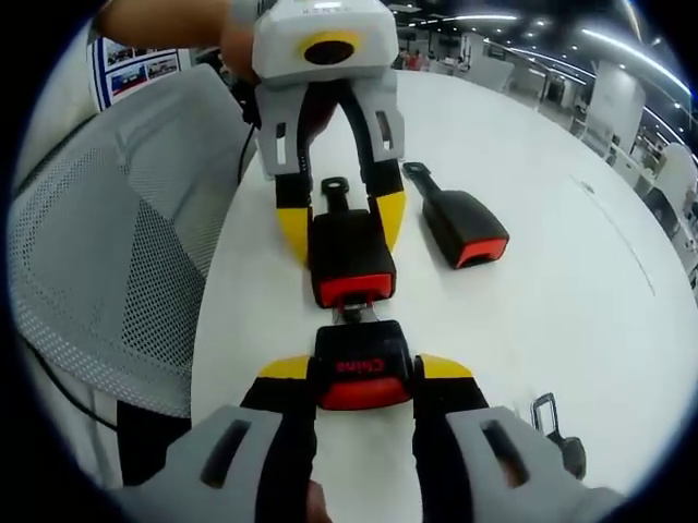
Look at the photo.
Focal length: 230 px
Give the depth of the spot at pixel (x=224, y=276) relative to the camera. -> Roughly 6.8 inches from the viewpoint.
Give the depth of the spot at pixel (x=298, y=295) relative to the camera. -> Roughly 6.4 inches from the viewpoint.
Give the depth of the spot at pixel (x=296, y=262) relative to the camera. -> Roughly 7.2 inches from the viewpoint.
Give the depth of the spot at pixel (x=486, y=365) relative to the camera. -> Roughly 5.0 inches from the viewpoint.
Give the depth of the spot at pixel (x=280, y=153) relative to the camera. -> Roughly 4.9 inches from the viewpoint.
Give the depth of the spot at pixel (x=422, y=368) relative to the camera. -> Roughly 3.6 inches from the viewpoint.
